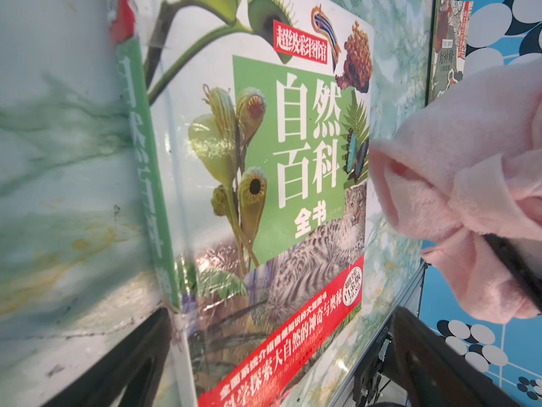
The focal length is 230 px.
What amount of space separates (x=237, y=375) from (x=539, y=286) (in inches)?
7.71

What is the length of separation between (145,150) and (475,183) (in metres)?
0.183

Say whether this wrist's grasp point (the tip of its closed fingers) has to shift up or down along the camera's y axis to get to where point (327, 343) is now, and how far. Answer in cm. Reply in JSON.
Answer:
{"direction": "down", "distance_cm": 7.0}

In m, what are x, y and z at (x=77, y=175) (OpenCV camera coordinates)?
(-0.074, -0.010, 0.088)

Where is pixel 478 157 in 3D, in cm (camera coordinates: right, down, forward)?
(13.5, -2.8, 14.3)

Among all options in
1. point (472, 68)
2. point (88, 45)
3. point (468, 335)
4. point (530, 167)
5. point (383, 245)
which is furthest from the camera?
point (468, 335)

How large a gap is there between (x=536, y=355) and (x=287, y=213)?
75.1 centimetres

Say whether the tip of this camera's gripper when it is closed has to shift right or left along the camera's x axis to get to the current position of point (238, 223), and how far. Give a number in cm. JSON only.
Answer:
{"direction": "left", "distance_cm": 1.9}

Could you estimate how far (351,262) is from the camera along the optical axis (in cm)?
21.4

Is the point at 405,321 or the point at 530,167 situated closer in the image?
the point at 405,321

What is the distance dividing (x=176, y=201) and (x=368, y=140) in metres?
0.173

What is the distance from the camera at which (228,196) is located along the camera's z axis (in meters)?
0.111

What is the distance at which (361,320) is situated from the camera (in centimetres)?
34.1

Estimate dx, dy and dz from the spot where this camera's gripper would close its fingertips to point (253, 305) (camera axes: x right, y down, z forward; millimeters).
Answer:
(-13, 9, 36)

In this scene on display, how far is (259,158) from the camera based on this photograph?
0.394 ft

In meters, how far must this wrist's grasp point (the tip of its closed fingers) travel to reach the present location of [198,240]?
0.047

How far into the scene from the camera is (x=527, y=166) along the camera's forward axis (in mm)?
122

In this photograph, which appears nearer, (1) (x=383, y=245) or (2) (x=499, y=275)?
(2) (x=499, y=275)

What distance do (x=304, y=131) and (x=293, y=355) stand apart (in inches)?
5.87

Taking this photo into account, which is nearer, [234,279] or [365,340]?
[234,279]

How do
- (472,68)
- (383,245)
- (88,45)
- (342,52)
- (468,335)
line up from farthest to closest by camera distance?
(468,335) > (472,68) > (383,245) > (342,52) > (88,45)

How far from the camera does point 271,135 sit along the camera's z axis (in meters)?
0.123

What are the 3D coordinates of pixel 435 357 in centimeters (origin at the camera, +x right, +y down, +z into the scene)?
(5.1, 4.4, 7.1)

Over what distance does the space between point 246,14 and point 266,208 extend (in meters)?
0.088

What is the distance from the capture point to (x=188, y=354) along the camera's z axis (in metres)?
0.110

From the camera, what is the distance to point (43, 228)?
8.5 centimetres

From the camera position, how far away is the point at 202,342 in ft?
0.372
